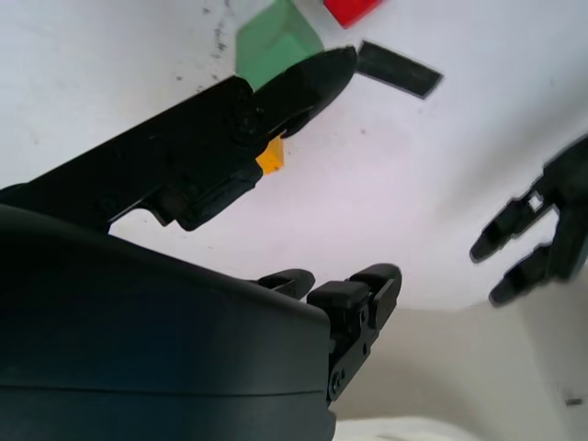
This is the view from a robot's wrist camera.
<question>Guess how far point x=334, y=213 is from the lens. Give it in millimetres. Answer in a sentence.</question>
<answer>Point x=334, y=213 lies at roughly 518 millimetres from the camera.</answer>
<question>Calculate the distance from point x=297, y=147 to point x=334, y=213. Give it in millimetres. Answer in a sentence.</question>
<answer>Between point x=297, y=147 and point x=334, y=213, the distance is 153 millimetres.</answer>
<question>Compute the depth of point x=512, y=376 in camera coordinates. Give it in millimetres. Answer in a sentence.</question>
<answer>The photo places point x=512, y=376 at a depth of 1357 millimetres.</answer>
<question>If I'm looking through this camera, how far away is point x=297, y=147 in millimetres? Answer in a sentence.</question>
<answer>The camera depth at point x=297, y=147 is 392 millimetres.</answer>
